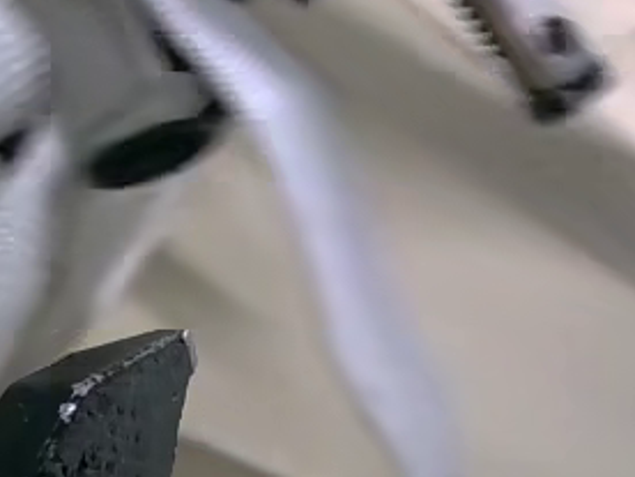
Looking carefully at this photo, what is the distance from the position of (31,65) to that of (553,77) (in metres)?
0.079

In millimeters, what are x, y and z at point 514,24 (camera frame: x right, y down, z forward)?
(29, -32, 134)

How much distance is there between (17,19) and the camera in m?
0.086

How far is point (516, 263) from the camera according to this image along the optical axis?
227 millimetres

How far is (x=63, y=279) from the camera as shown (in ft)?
0.377

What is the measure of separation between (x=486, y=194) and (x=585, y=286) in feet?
0.121

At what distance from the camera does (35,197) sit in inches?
3.70

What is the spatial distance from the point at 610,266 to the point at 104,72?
0.616 ft

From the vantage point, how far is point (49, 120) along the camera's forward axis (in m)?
0.093

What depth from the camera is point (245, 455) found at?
145mm

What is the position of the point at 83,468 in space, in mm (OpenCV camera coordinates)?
(-19, 19, 74)

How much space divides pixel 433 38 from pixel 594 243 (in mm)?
80

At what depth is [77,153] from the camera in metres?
0.100

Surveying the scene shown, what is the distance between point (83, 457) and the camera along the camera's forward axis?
0.244 feet

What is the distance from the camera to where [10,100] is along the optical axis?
83 millimetres

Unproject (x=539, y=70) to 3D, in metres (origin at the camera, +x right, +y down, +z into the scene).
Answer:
(0.033, -0.025, 0.134)
